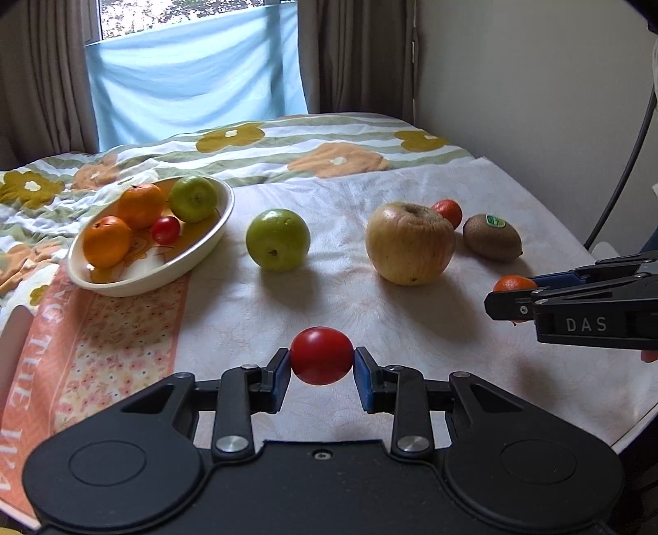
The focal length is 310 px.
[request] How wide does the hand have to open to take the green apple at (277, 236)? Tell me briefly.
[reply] It's about 5.3 cm across.
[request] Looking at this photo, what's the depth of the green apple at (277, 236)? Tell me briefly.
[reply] It's about 23.9 cm away.
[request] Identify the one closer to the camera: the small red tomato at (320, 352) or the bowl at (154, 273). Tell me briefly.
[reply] The small red tomato is closer to the camera.
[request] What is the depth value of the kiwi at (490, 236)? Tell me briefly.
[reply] 25.9 cm or so.
